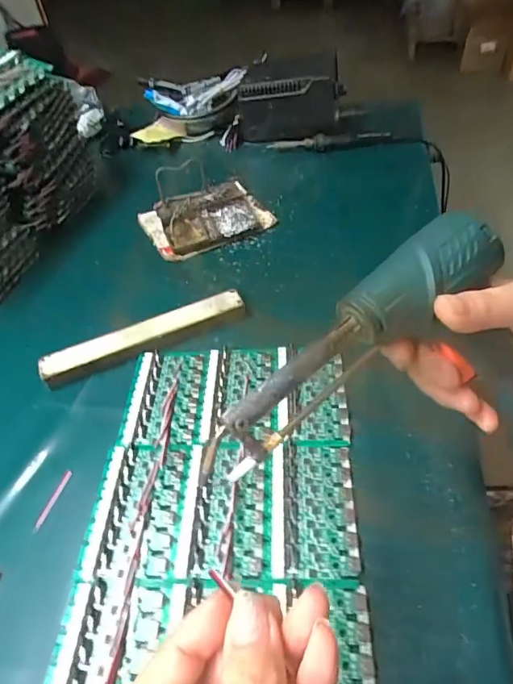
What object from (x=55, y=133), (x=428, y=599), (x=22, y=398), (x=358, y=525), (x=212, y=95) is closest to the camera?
(x=428, y=599)

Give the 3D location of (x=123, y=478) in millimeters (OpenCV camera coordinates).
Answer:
(-101, 104, 355)

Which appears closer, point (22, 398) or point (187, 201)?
point (22, 398)

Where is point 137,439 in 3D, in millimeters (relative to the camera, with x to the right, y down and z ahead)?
(-97, 79, 378)

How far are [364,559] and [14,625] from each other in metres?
0.231

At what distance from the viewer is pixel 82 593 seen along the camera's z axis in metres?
0.298

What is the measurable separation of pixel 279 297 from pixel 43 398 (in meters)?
0.251

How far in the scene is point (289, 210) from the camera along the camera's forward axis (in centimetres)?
60.1

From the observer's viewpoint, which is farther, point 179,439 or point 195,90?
point 195,90

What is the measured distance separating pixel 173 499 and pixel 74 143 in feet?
1.660

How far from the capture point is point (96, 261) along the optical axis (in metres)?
0.572

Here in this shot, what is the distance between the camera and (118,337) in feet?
1.465

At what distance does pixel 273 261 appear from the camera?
0.532 m

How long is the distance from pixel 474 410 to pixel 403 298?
76 mm

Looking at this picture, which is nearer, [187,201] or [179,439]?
[179,439]

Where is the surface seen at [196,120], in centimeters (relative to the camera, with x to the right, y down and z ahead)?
(-9.5, -34.8, 73.2)

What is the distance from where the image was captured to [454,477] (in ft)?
1.095

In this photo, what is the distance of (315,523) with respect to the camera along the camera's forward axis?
32.1 centimetres

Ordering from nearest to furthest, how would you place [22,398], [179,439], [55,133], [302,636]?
1. [302,636]
2. [179,439]
3. [22,398]
4. [55,133]

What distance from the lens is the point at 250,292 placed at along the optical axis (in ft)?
1.640

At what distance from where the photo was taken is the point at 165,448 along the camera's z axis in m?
0.372

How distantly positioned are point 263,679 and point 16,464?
0.983 feet

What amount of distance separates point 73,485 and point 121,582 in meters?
0.091
